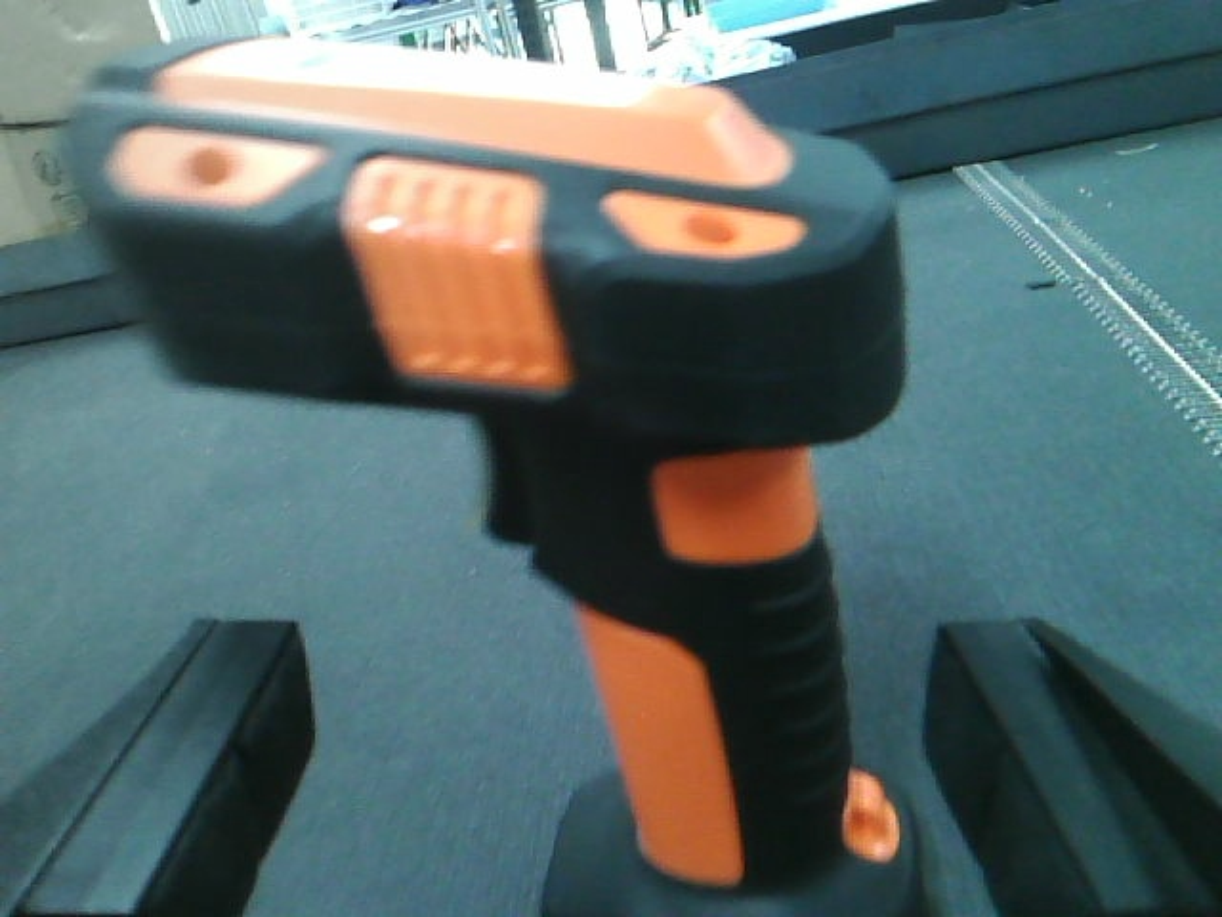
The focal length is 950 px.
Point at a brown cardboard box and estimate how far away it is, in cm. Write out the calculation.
Location: (41, 201)
Opposite edges: (42, 127), (42, 235)
Size in pixels = 235 − 127 = 108 px
True size ≈ 9.0 cm
Distance = focal length × true size / size in pixels = 950 × 9.0 / 108 = 79.2 cm
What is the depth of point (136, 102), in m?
0.109
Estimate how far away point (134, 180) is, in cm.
10.4
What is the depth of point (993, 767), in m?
0.093
